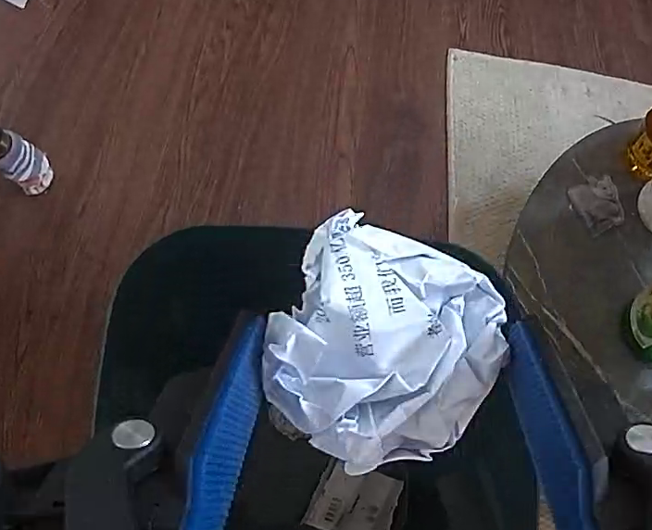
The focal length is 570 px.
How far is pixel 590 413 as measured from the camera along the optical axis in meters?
0.08

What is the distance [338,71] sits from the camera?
0.71 metres

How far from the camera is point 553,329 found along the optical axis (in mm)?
446

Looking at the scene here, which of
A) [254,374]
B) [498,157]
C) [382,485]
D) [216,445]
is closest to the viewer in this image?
[216,445]

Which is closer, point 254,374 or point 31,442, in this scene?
point 254,374

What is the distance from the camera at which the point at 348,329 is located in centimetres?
10.3

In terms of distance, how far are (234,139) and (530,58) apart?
42.9 cm

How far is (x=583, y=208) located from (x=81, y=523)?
0.51 meters

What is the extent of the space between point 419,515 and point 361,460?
0.43 metres

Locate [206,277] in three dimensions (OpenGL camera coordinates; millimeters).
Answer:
(-74, -9, -351)

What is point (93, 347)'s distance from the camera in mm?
563

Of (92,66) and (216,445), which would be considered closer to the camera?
(216,445)

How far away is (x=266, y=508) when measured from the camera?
0.50 metres

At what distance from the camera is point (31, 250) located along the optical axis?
601 mm

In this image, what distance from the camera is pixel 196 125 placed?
2.204ft

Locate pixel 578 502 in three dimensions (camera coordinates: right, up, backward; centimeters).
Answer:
(3.4, -3.5, -7.0)

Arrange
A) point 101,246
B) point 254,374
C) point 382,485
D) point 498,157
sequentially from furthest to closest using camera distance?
point 498,157
point 101,246
point 382,485
point 254,374

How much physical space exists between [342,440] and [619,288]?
43.6cm

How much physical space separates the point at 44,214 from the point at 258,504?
404 millimetres

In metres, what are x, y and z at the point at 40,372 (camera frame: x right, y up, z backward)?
(-0.306, -0.122, -0.549)

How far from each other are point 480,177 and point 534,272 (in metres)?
0.22

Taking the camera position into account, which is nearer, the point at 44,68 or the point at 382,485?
the point at 382,485

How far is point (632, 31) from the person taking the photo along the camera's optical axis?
2.540 ft
